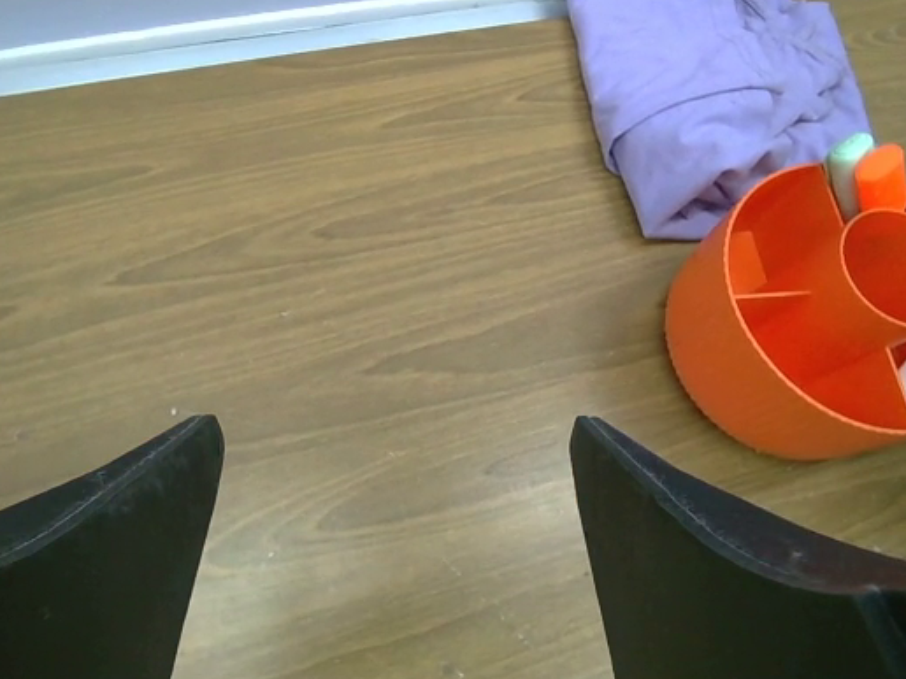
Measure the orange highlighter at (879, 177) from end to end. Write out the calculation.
True size ≈ 2.9 cm
Edges: (876, 148), (884, 207)
Size in pixels = √((884 − 876)² + (207 − 148)²) = 60 px
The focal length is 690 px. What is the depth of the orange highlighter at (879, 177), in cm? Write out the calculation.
Distance from the camera = focal length × true size / size in pixels = 690 × 2.9 / 60 = 33.4 cm
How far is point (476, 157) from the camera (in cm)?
45.6
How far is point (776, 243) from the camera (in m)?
0.40
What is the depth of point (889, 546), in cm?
39.4
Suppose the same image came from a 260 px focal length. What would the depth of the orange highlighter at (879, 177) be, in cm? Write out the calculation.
Distance from the camera = focal length × true size / size in pixels = 260 × 2.9 / 60 = 12.6 cm
